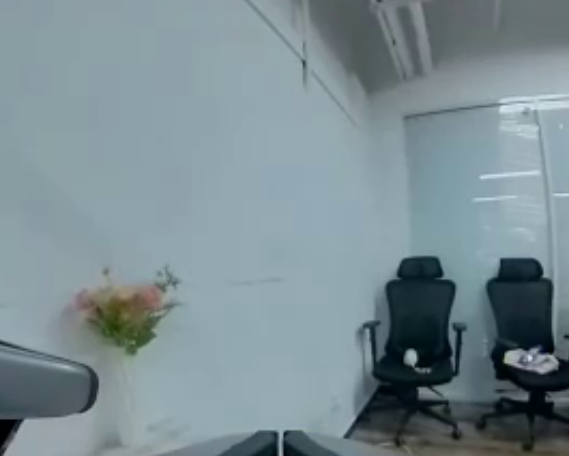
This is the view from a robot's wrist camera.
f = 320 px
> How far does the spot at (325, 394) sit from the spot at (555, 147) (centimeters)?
about 248.6 cm
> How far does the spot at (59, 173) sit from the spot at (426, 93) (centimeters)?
about 284.9 cm
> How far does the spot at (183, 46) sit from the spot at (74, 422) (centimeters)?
about 98.8 cm
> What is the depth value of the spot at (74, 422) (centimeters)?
about 48.8 cm
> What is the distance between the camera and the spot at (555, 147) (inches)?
about 81.9 in
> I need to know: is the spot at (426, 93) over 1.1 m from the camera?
yes
